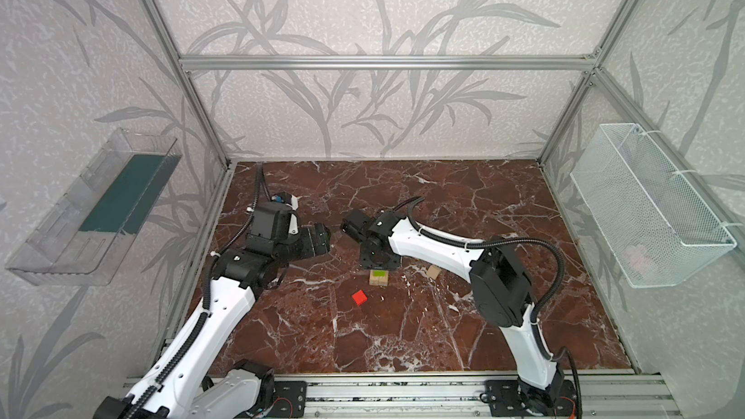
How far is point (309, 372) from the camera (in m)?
0.791
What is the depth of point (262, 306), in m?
0.896
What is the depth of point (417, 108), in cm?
112.2
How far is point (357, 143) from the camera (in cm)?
123.0
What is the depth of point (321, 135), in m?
1.204
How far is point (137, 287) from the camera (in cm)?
83.0
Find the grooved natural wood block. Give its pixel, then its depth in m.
(376, 277), 0.913 m
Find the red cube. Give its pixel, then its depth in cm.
(359, 296), 89.8 cm
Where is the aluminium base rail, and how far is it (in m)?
(403, 397), 0.766 m
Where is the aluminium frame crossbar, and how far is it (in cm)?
(185, 63), 95.6 cm
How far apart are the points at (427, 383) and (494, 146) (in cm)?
84.5
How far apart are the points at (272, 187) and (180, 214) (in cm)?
28.8
